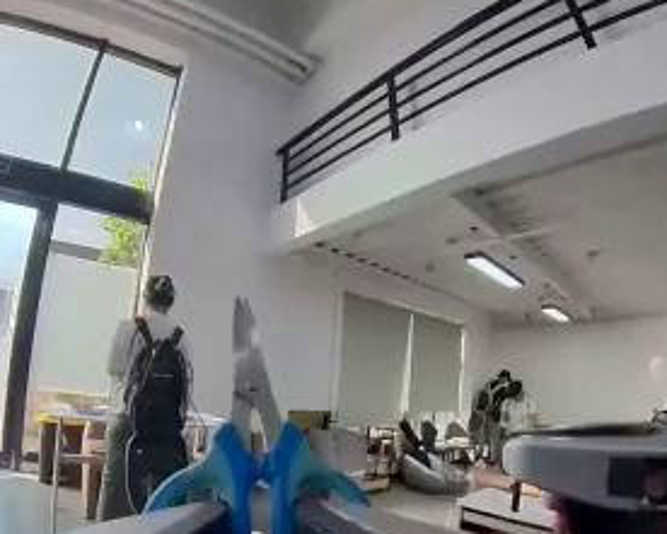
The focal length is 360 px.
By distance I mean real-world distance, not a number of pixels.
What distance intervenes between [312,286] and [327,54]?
2.776 meters

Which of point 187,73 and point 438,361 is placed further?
point 438,361

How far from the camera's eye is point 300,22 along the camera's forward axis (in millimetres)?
4349

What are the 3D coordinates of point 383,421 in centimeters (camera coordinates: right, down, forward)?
(72.4, 207.3, 470.9)

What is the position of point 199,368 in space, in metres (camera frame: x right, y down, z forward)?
(-1.222, 0.925, 3.094)

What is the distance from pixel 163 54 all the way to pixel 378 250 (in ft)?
10.951

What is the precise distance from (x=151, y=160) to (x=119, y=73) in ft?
3.652

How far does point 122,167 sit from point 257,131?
1.595 metres

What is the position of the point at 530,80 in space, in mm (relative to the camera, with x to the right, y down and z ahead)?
(1171, -1101, 2021)

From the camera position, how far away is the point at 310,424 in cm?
376.7

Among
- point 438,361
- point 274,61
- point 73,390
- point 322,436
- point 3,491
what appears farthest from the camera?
point 438,361

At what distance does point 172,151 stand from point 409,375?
430.1 centimetres

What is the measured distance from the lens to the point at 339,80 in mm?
3884

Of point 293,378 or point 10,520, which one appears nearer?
point 10,520

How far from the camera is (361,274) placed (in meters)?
4.798

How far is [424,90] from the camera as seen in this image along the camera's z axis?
284.2cm

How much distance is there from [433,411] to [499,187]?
399.1 centimetres

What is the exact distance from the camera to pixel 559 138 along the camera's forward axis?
6.243ft

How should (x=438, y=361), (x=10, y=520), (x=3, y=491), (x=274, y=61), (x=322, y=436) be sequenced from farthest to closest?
1. (x=438, y=361)
2. (x=274, y=61)
3. (x=322, y=436)
4. (x=3, y=491)
5. (x=10, y=520)

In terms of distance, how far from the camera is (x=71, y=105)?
9.701ft

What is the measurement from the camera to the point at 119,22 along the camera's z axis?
125.49 inches

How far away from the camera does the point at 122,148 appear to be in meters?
3.253

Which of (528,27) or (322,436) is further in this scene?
(322,436)
